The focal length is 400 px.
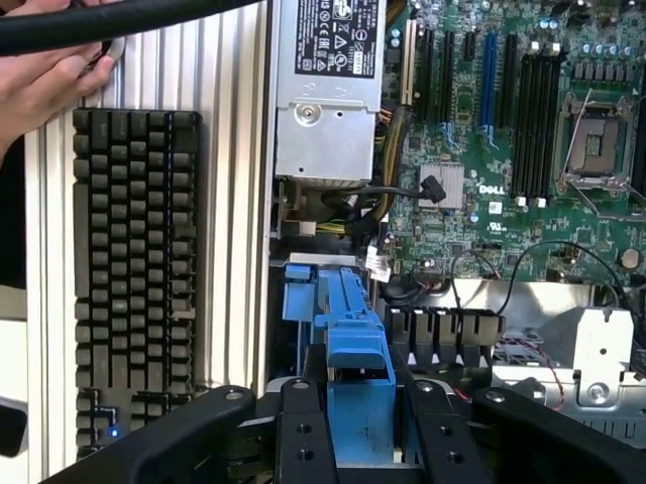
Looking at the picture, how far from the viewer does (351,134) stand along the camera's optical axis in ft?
0.839

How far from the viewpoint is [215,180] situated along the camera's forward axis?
1.375 feet

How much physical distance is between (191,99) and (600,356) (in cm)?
45.8

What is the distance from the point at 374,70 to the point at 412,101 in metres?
0.154

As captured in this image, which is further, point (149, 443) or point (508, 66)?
point (508, 66)

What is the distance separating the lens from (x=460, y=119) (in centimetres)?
40.0

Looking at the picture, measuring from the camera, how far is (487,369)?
33.9cm

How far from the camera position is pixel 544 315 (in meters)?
0.432

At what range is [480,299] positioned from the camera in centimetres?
42.8

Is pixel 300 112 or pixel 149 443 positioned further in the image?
pixel 300 112

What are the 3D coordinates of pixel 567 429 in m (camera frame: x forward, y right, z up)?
(0.088, 0.055, -0.041)

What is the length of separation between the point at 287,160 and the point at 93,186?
0.244 meters

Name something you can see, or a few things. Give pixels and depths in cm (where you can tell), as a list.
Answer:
- keyboard [136, 273]: 40.2 cm
- thick black cable [102, 22]

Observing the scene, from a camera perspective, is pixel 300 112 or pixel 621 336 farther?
pixel 621 336

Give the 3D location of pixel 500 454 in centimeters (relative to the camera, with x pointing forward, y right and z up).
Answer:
(10.0, 4.5, -5.3)

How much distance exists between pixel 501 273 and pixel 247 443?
1.241 feet

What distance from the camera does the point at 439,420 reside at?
0.091 metres

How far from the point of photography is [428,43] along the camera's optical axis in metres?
0.384
